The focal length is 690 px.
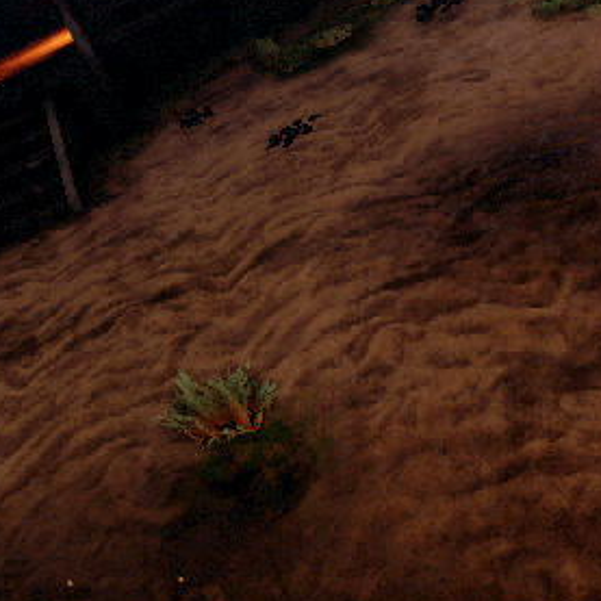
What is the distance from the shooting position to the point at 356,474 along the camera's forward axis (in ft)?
9.34

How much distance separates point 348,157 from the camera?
533cm

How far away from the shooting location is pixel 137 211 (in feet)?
20.1

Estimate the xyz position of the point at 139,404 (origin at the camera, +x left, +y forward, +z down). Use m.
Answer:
(0.86, 3.81, 0.53)

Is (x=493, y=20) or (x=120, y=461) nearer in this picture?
(x=120, y=461)

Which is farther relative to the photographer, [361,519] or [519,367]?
[519,367]

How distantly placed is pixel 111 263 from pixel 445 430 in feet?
11.2

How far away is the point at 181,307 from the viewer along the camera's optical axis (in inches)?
176

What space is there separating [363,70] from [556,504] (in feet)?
17.8

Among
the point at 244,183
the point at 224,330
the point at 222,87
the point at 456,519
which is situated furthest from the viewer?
the point at 222,87

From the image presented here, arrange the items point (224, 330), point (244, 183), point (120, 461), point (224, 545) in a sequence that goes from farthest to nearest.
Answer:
point (244, 183) → point (224, 330) → point (120, 461) → point (224, 545)

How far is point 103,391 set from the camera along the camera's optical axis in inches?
160

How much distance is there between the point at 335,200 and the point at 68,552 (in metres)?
2.71

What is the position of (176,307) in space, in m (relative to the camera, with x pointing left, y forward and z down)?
(0.79, 4.49, 0.02)

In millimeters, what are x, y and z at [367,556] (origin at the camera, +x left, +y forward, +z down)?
(-235, 2556, 872)

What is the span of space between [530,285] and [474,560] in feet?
4.58

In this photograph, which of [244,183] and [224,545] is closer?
[224,545]

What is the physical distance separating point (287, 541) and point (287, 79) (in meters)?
6.04

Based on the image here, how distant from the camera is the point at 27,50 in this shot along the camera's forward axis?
1212cm

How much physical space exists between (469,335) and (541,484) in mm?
861

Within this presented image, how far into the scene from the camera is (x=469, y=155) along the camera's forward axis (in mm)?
4560

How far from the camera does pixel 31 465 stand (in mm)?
3777

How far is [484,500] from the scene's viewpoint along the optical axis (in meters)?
2.52
